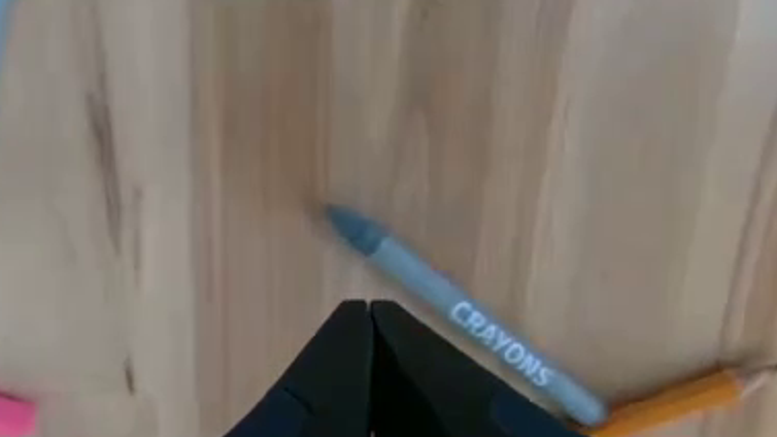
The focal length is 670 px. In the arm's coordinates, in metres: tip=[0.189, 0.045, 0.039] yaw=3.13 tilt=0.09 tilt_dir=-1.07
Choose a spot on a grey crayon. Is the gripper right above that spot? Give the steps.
Grey crayon: pixel (361, 231)
Where the gripper would land: (368, 236)
Error right in the picture ≈ -0.001 m
Error up in the picture ≈ 0.001 m
Picture right, in the arm's axes = (cos(yaw), sin(yaw)) = (cos(3.13), sin(3.13)) = (-1.000, 0.012)
Picture up, in the arm's axes = (-sin(yaw), cos(yaw)) = (-0.012, -1.000)
Move = error right × picture right + error up × picture up = -0.001 × (-1.000, 0.012) + 0.001 × (-0.012, -1.000) = (0.001, -0.001) m
Goal = tip + move = (0.189, 0.045) + (0.001, -0.001) = (0.190, 0.044) m
Length of the move = √(0.001² + (-0.001)²) = 0.001 m
Lined up (within 0.02 m)? 0.001 < 0.02, so yes
